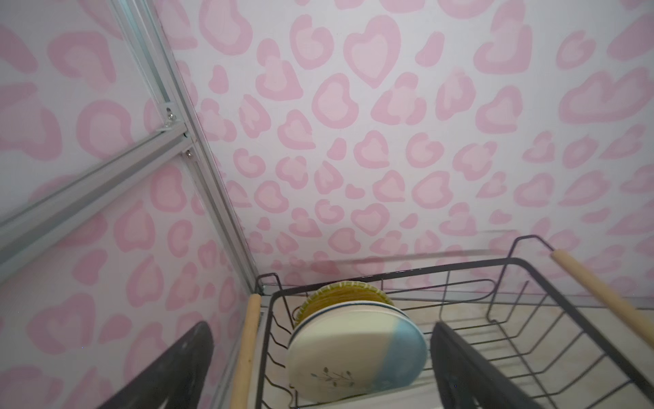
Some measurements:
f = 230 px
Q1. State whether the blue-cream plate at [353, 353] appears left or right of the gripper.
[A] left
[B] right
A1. B

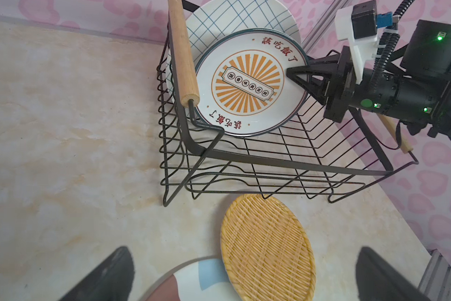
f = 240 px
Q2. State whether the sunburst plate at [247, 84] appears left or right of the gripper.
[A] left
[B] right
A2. B

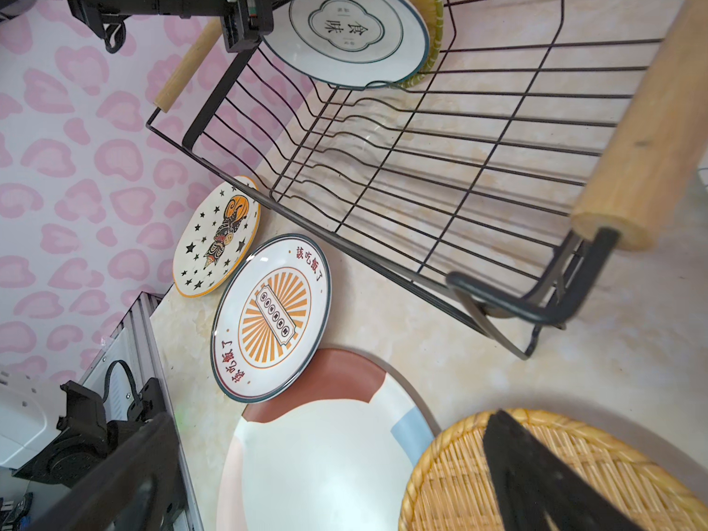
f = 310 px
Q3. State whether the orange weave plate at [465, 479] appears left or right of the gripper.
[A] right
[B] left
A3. A

